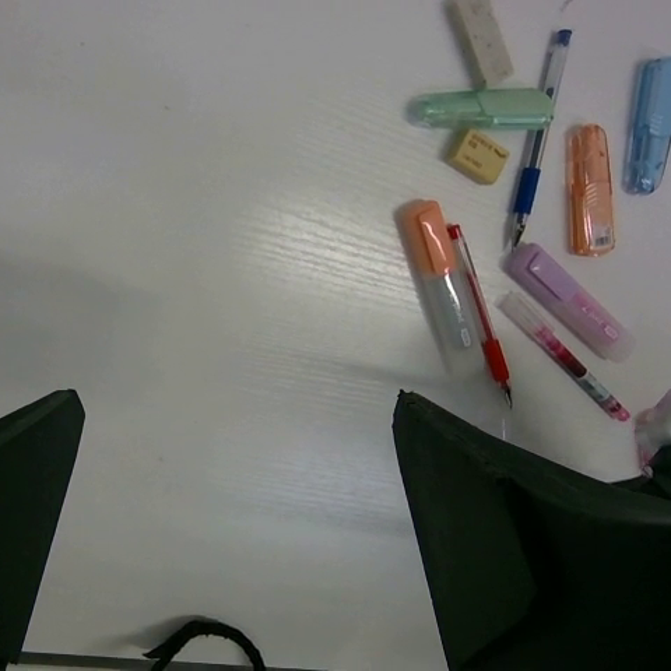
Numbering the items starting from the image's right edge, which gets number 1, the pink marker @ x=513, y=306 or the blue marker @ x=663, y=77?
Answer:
the blue marker
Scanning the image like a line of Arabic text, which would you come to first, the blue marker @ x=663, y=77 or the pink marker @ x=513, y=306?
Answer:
the blue marker
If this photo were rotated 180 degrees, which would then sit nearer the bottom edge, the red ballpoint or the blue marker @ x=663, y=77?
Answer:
the blue marker
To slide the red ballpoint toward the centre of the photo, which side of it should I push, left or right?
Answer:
right
